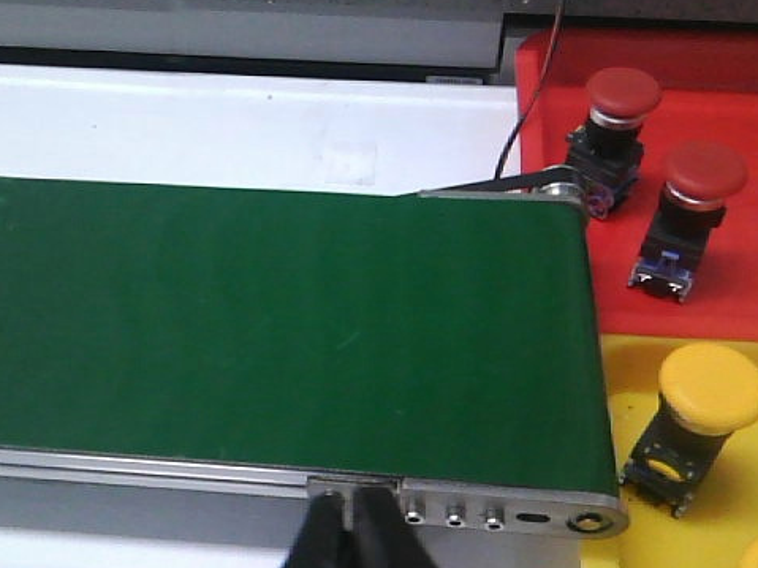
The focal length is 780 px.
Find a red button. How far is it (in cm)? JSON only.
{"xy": [622, 92], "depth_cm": 39.8}
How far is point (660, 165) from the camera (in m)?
0.477
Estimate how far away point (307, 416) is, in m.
0.296
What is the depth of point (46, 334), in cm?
32.5
